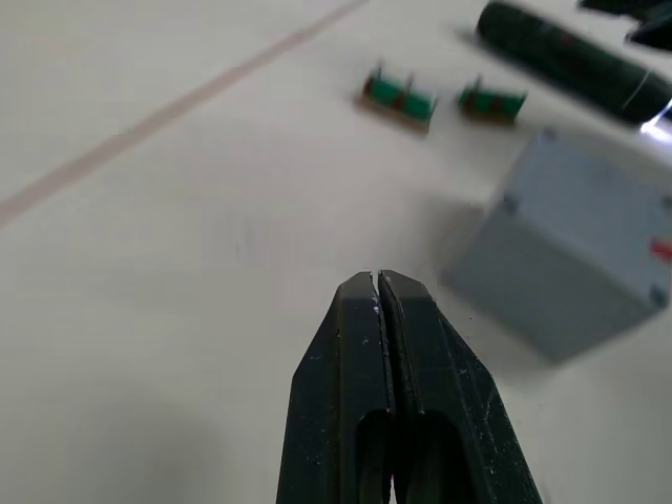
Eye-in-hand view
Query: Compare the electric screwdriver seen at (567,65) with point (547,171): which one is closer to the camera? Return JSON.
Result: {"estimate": "point (547,171)"}
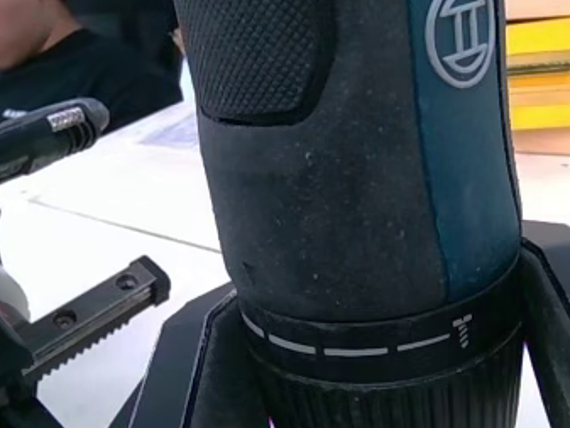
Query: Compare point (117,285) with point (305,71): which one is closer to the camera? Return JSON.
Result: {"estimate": "point (305,71)"}
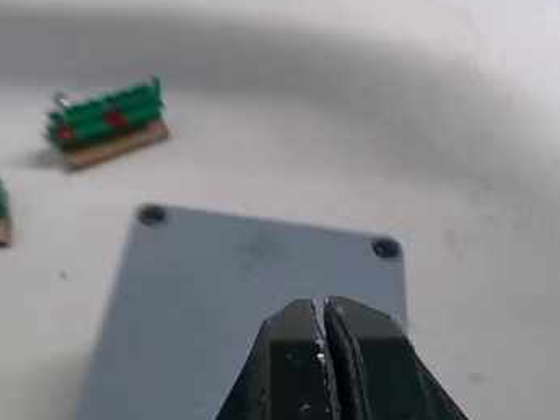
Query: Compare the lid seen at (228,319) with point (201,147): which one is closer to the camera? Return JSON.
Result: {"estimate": "lid seen at (228,319)"}
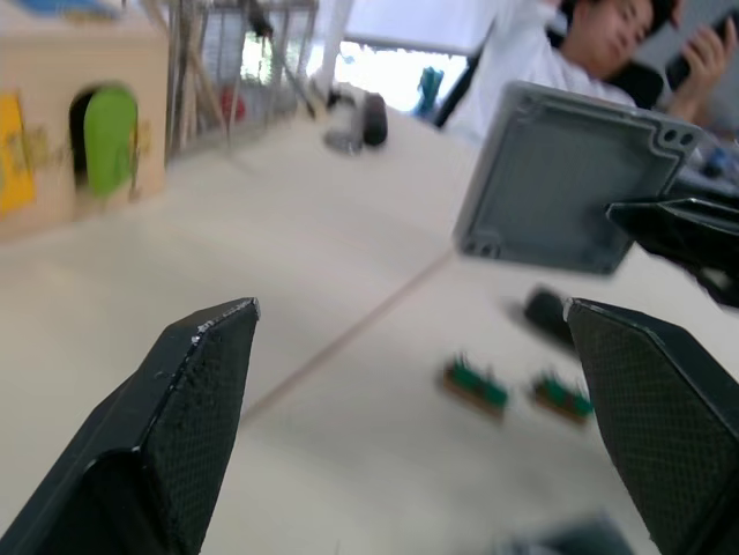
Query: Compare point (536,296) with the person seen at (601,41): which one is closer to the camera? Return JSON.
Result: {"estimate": "point (536,296)"}
